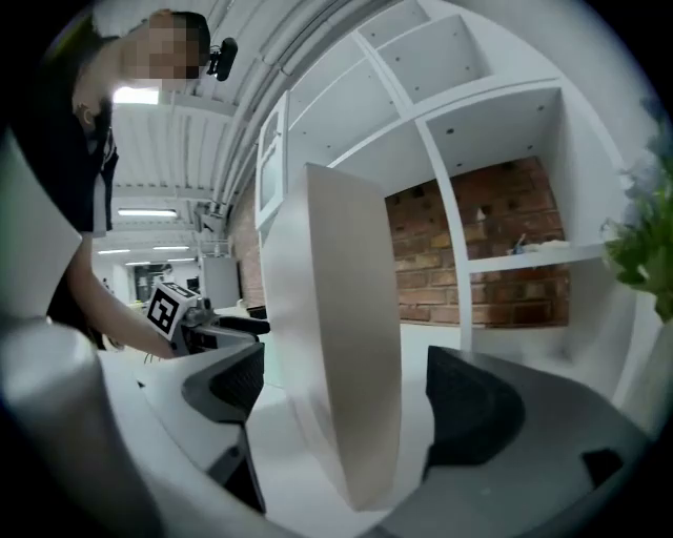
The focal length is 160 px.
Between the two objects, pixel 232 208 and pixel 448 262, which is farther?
pixel 232 208

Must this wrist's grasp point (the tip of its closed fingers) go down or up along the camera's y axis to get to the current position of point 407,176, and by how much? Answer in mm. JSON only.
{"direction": "up", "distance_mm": 306}

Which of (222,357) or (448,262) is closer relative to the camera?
(222,357)

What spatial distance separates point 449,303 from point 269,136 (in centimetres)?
104.7

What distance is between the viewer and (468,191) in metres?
0.362

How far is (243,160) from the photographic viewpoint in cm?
155.0

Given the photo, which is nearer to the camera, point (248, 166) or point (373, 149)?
point (373, 149)

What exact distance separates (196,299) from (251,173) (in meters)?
2.361

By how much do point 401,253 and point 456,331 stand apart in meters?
0.303

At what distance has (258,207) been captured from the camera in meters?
0.628

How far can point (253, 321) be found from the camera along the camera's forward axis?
0.911 ft

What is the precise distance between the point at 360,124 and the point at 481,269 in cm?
64.4

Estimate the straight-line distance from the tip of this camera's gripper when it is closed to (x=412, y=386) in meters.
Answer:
0.230

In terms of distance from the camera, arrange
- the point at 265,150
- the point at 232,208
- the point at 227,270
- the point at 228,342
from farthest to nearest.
the point at 232,208, the point at 227,270, the point at 265,150, the point at 228,342

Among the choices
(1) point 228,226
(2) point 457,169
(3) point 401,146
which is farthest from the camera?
(1) point 228,226

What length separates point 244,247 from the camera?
2.021m

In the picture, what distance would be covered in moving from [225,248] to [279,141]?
2816mm

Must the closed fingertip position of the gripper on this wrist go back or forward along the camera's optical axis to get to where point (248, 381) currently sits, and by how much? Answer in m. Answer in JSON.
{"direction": "back", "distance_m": 0.049}

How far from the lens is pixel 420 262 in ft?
1.608

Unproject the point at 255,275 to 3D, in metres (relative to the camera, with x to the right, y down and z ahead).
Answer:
(-1.007, 0.059, 1.738)

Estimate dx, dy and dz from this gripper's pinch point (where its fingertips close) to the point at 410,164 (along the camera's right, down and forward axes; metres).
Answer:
(0.173, -0.306, 0.211)

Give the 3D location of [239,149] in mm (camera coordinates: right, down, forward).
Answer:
(-1116, -1338, 1321)

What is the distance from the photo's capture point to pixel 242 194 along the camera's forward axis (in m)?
2.134

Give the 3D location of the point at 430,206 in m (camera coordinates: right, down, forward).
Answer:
(0.288, -0.207, 0.448)

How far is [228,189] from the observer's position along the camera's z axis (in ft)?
6.306

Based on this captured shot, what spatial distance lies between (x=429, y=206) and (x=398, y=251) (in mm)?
186

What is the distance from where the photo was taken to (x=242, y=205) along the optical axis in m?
2.103
